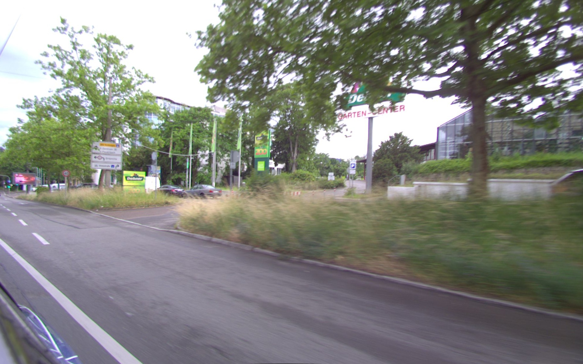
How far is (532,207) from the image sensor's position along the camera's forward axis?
6.33m

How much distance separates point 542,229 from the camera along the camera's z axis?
5.11 meters

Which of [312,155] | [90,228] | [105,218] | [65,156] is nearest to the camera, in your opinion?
[90,228]

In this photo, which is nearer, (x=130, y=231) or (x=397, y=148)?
(x=130, y=231)

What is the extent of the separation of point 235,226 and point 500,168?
65.5ft

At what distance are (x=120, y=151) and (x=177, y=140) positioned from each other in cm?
1830

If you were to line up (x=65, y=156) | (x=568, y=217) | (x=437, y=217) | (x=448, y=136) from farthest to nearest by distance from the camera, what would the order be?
1. (x=65, y=156)
2. (x=448, y=136)
3. (x=437, y=217)
4. (x=568, y=217)

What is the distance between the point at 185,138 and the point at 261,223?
3773 centimetres

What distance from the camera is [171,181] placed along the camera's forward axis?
43297mm

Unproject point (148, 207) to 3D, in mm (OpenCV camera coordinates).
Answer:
(-9226, 1697, 20157)

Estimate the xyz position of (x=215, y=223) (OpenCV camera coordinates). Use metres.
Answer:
(-2.08, 1.21, 8.83)

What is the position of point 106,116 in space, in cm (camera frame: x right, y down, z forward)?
(-1313, -456, 2198)

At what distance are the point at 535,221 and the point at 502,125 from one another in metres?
25.7

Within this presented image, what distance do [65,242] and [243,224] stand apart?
5.01m

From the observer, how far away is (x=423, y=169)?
77.6ft

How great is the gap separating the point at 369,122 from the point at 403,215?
22.4 meters

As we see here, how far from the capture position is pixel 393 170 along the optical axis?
2965 cm

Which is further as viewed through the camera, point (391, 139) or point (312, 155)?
point (312, 155)

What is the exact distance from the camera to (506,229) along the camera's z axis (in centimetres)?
526

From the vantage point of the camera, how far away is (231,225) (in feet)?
27.4

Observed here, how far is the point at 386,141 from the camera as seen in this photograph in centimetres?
3411

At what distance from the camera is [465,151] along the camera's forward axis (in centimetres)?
2730

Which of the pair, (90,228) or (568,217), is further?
(90,228)
